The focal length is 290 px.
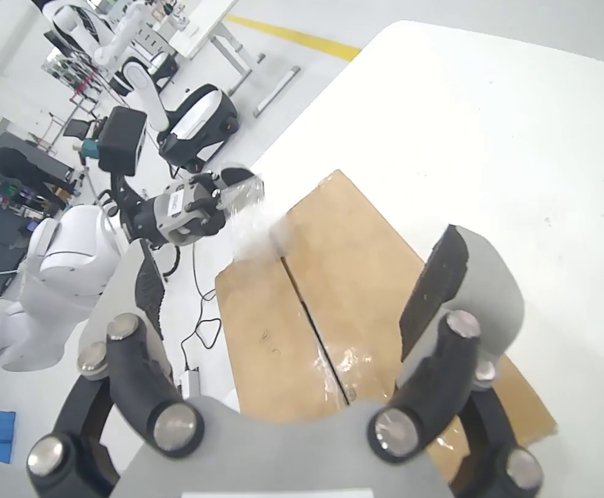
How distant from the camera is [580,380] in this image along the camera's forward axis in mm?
287

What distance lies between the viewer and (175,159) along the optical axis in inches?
82.52

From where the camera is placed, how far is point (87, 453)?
0.069 meters

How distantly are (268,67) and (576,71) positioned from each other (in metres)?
2.485

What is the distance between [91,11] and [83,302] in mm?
2049

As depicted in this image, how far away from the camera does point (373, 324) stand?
26.2 cm

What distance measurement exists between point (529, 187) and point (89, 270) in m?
0.559

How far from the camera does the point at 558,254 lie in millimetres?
334

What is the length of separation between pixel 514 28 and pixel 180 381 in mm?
2239

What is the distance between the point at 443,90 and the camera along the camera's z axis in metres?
0.513

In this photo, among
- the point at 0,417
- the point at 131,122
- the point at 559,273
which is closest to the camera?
the point at 131,122

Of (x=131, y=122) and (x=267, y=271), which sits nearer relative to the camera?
(x=131, y=122)

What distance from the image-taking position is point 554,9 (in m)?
1.065

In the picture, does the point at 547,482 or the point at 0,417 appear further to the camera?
the point at 0,417

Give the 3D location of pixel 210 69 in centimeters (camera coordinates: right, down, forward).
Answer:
(-106.8, -204.5, 313.5)

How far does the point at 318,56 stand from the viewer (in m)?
1.982

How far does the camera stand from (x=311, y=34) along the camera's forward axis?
2.169m

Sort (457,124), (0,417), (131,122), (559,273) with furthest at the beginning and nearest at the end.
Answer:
(0,417)
(457,124)
(559,273)
(131,122)

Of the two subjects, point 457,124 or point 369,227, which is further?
point 457,124

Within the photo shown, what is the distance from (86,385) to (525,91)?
0.597 metres

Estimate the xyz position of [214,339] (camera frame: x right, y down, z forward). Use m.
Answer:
(-0.457, 0.460, 1.491)

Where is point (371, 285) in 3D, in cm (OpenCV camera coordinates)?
(6.2, 3.4, 27.8)

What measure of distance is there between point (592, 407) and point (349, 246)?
28.6cm
